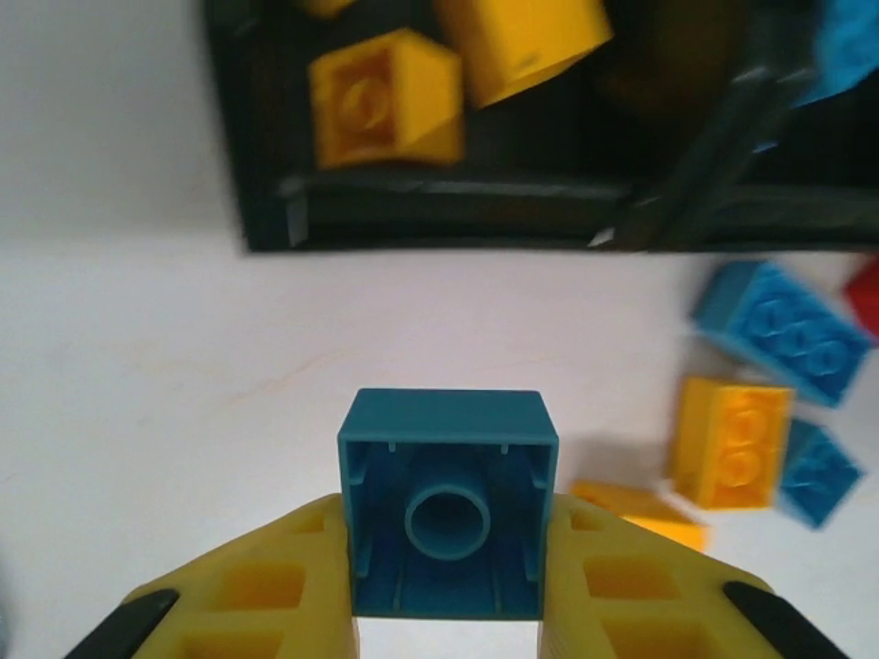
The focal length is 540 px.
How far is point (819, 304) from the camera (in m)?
0.200
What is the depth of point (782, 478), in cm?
21.1
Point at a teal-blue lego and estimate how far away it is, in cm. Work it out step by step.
Pixel: (819, 474)
Endpoints: (784, 508), (833, 440)
Size in pixels = √((833 - 784)² + (508 - 440)²) = 84 px
Actual size ≈ 3.3 cm
Distance from the camera = focal length × actual size / size in pixels = 540 × 3.3 / 84 = 21.2 cm
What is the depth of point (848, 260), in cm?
22.9
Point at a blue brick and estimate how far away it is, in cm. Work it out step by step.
Pixel: (449, 470)
Endpoints: (445, 618), (448, 390)
Size in pixels = √((448 - 445)² + (618 - 390)²) = 228 px
Actual size ≈ 3.4 cm
Distance from the camera = focal length × actual size / size in pixels = 540 × 3.4 / 228 = 8.1 cm
